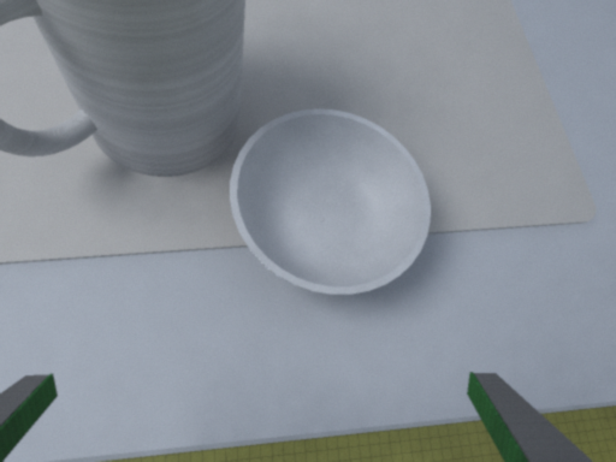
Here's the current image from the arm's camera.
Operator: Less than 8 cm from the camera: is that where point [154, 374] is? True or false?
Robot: false
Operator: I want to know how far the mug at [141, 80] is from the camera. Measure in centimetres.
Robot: 14.1
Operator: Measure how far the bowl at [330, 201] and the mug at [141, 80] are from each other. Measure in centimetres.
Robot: 10.0
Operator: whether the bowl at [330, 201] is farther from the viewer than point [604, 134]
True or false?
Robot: false
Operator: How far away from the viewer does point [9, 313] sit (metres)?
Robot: 0.170
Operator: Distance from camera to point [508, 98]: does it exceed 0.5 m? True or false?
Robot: false
